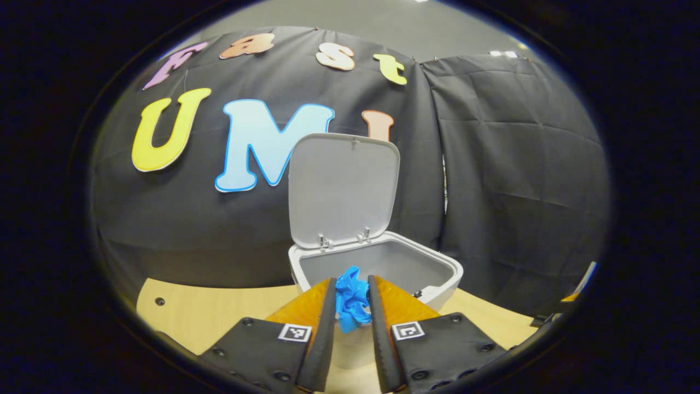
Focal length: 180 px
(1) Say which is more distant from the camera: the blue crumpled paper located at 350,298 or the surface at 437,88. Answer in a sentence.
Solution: Between the blue crumpled paper located at 350,298 and the surface at 437,88, the more distant from the lens is the surface at 437,88.
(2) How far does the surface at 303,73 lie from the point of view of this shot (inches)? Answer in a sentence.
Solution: The depth of the surface at 303,73 is 19.4 inches.
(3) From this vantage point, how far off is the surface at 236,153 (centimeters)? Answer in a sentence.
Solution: The surface at 236,153 has a depth from the camera of 44.2 centimeters.
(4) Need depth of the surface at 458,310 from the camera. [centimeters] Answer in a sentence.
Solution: The distance from the camera to the surface at 458,310 is 37.1 centimeters.
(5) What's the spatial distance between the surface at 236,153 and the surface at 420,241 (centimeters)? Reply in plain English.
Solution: Straight-line distance, the surface at 236,153 to the surface at 420,241: 94.3 centimeters.
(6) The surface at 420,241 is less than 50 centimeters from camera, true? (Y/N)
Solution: N
